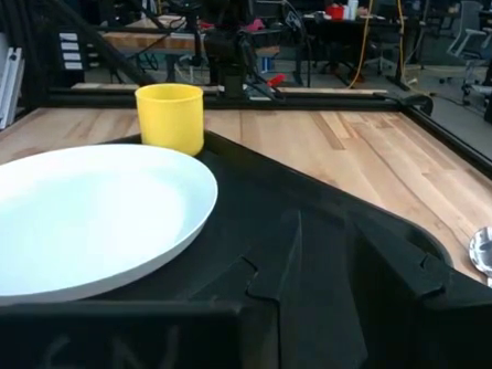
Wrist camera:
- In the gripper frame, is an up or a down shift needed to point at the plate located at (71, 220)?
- Down.
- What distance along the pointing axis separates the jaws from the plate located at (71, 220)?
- 225 mm.
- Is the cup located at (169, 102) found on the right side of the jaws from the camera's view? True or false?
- False.
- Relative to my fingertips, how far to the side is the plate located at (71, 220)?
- 240 mm left.
